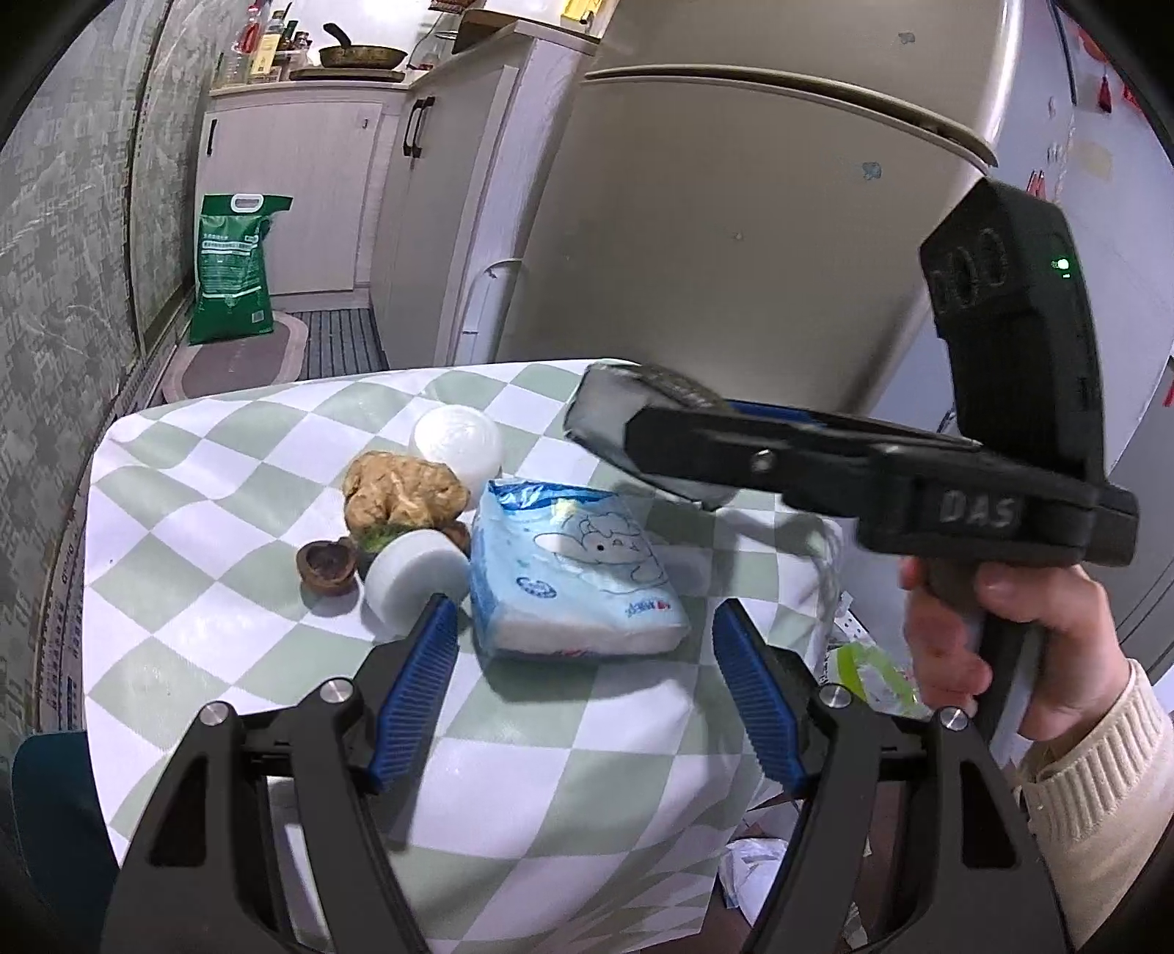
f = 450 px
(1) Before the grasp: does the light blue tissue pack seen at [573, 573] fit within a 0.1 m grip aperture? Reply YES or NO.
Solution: YES
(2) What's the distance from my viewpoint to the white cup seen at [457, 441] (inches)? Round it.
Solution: About 7 in.
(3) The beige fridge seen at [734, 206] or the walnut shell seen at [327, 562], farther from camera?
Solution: the beige fridge
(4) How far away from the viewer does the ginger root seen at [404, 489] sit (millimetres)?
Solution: 145 mm.
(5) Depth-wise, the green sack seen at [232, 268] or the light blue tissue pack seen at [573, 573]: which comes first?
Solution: The light blue tissue pack is closer to the camera.
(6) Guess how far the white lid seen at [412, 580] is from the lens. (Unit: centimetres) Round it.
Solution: 11 cm or so.
